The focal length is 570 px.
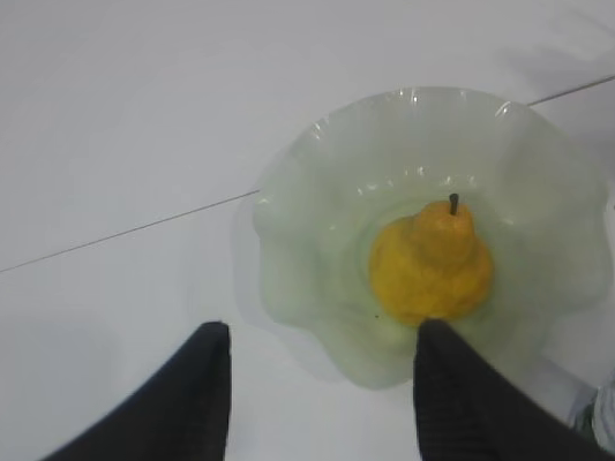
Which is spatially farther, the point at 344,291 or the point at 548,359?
the point at 344,291

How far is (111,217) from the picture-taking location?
48.2 cm

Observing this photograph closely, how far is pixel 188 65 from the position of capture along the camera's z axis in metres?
0.568

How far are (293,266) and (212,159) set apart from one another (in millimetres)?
162

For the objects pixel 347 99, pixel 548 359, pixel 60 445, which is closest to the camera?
pixel 548 359

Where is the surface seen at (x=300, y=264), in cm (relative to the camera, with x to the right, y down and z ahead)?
(-0.5, 2.3, 38.5)

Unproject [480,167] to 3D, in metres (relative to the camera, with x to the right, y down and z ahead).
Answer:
(0.126, -0.046, 0.412)

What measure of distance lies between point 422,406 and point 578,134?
384 millimetres

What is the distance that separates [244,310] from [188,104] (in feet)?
0.752

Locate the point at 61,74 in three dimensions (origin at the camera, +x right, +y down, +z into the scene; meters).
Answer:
(-0.259, -0.165, 0.600)

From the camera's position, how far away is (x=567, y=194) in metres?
0.359

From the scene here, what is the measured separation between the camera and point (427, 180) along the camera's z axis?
1.407 ft

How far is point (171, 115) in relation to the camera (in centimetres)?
53.3

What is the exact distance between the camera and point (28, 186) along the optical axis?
1.705ft

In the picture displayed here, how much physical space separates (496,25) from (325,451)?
392 millimetres

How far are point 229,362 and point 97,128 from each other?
18.88 inches

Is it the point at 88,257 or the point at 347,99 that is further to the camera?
the point at 347,99

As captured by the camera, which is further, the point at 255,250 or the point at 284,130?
the point at 284,130

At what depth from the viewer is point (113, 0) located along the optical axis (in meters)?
0.655

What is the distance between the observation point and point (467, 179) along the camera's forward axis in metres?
0.418

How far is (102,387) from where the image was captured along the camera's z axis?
1.310ft

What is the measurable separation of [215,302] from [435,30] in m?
0.320

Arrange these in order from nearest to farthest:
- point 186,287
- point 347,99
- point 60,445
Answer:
point 60,445 → point 186,287 → point 347,99
